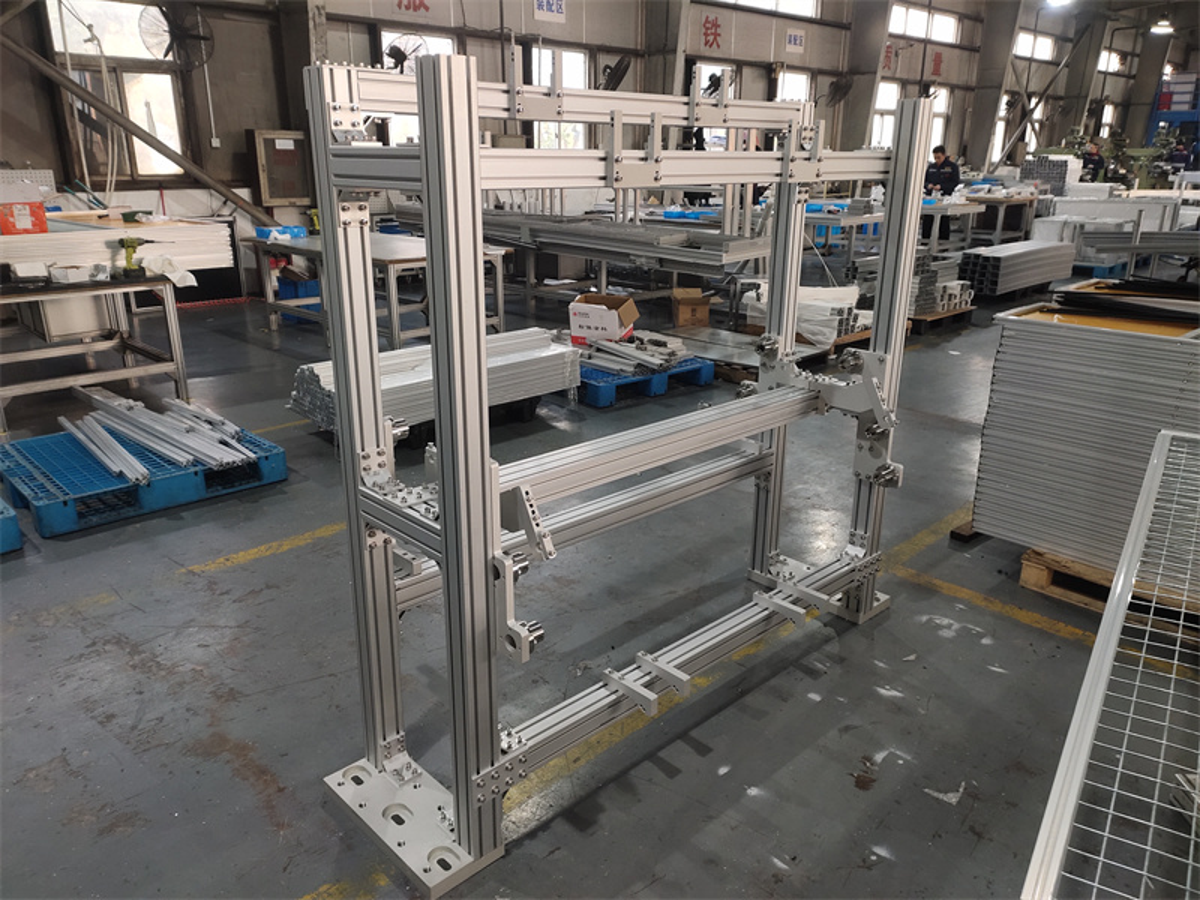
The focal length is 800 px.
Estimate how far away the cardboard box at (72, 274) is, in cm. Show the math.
Opposite edges: (48, 273), (91, 274)
True size ≈ 28.7 cm
Size in the image = √((91 − 48)² + (274 − 273)²) = 43 px
Distance = focal length × true size / size in the image = 800 × 28.7 / 43 = 534.0 cm
